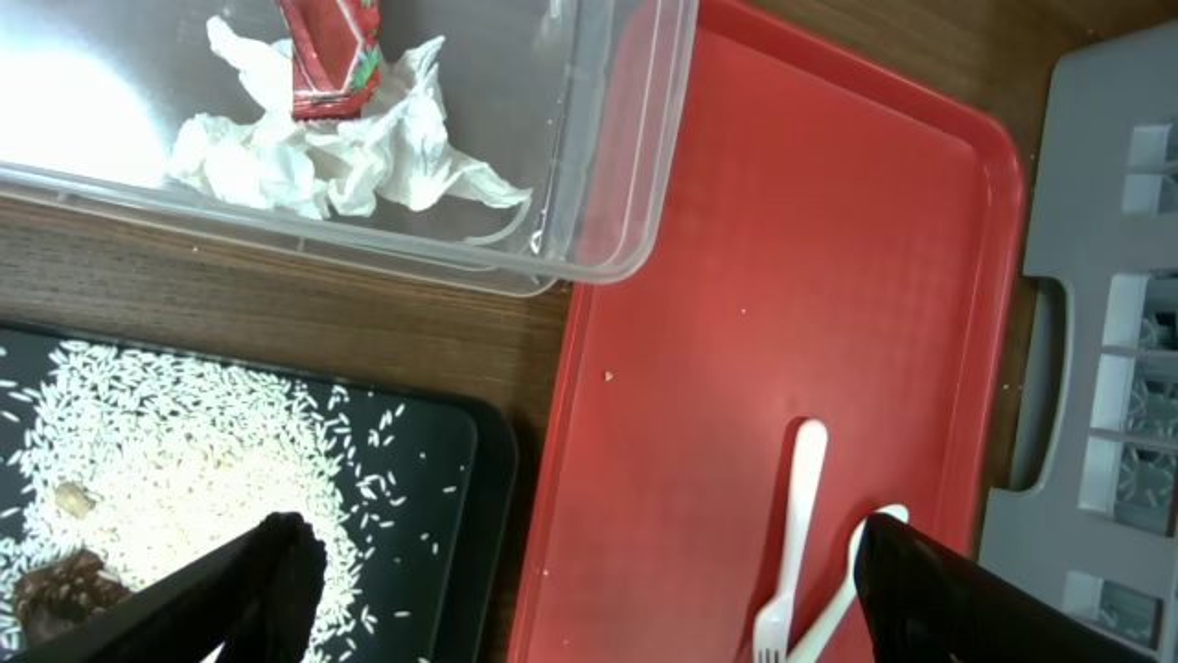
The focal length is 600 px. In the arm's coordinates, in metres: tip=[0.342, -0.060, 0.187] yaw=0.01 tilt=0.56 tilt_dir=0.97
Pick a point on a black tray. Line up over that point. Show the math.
Black tray: pixel (424, 586)
Going straight down, the gripper lands at: (444, 403)
Offset right in the picture ≈ -0.009 m
Offset up in the picture ≈ -0.086 m
Picture right, in the arm's axes = (cos(yaw), sin(yaw)) = (cos(0.01), sin(0.01)) = (1.000, 0.010)
Picture up, in the arm's axes = (-sin(yaw), cos(yaw)) = (-0.010, 1.000)
Move = offset right × picture right + offset up × picture up = -0.009 × (1.000, 0.010) + (-0.086) × (-0.010, 1.000) = (-0.008, -0.086) m
Goal = tip + move = (0.342, -0.060) + (-0.008, -0.086) = (0.334, -0.146) m
Length of the move = √((-0.008)² + (-0.086)²) = 0.086 m
Lined up before the move (within 0.02 m)? 0.086 ≥ 0.02, so no
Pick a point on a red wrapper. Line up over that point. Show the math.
Red wrapper: pixel (341, 85)
Going straight down, the gripper lands at: (444, 403)
Offset right in the picture ≈ -0.044 m
Offset up in the picture ≈ 0.119 m
Picture right, in the arm's axes = (cos(yaw), sin(yaw)) = (cos(0.01), sin(0.01)) = (1.000, 0.010)
Picture up, in the arm's axes = (-sin(yaw), cos(yaw)) = (-0.010, 1.000)
Move = offset right × picture right + offset up × picture up = -0.044 × (1.000, 0.010) + 0.119 × (-0.010, 1.000) = (-0.045, 0.119) m
Goal = tip + move = (0.342, -0.060) + (-0.045, 0.119) = (0.297, 0.059) m
Length of the move = √((-0.045)² + 0.119²) = 0.127 m
Lined up before the move (within 0.02 m)? 0.127 ≥ 0.02, so no
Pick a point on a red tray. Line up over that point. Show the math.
Red tray: pixel (812, 304)
Going straight down, the gripper lands at: (444, 403)
Offset right in the picture ≈ 0.213 m
Offset up in the picture ≈ 0.051 m
Picture right, in the arm's axes = (cos(yaw), sin(yaw)) = (cos(0.01), sin(0.01)) = (1.000, 0.010)
Picture up, in the arm's axes = (-sin(yaw), cos(yaw)) = (-0.010, 1.000)
Move = offset right × picture right + offset up × picture up = 0.213 × (1.000, 0.010) + 0.051 × (-0.010, 1.000) = (0.212, 0.053) m
Goal = tip + move = (0.342, -0.060) + (0.212, 0.053) = (0.554, -0.007) m
Length of the move = √(0.212² + 0.053²) = 0.219 m
Lined up before the move (within 0.02 m)? 0.219 ≥ 0.02, so no
